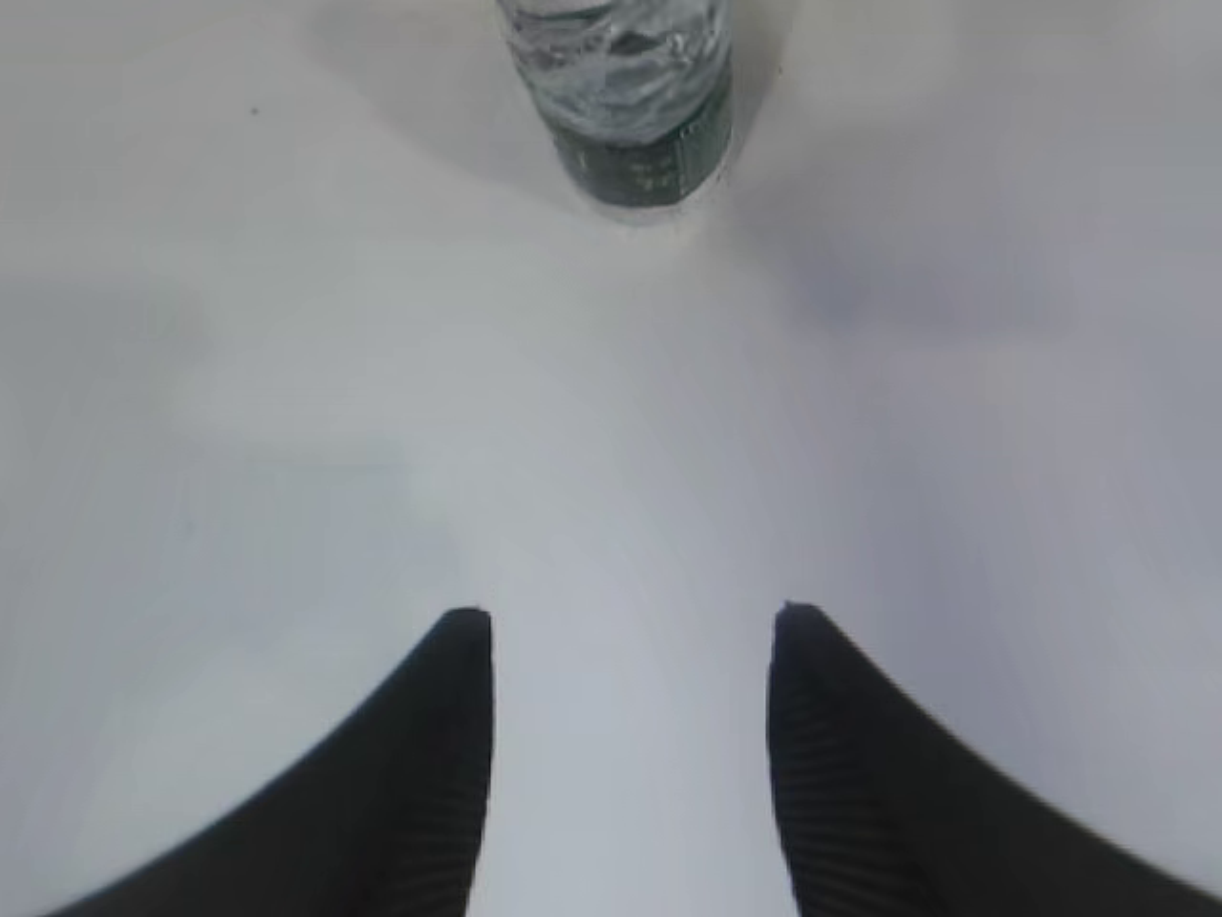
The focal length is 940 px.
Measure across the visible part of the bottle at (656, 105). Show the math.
True size ≈ 5.8 cm
Endpoints: (533, 105), (730, 105)
Size in pixels = 730 − 533 = 197 px
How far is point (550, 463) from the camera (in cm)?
33.1
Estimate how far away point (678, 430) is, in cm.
32.6
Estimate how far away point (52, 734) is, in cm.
34.6
